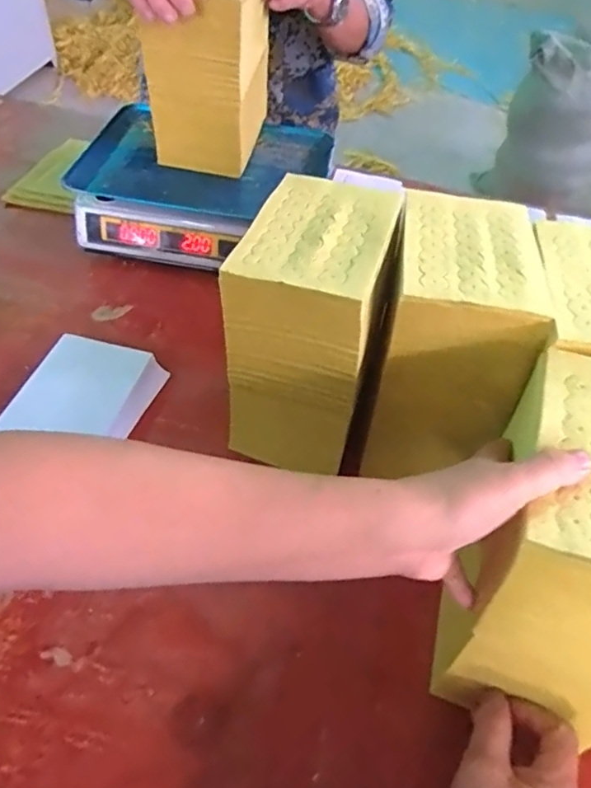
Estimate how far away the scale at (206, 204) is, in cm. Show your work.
Edges: (88, 145), (324, 177)
Real size ≈ 35.9 cm
Size in pixels = √((324 − 88)² + (177 − 145)²) = 238 px
Focal length ≈ 560 px
Depth = focal length × real size ÷ size in pixels = 560 × 35.9 ÷ 238 = 84.5 cm
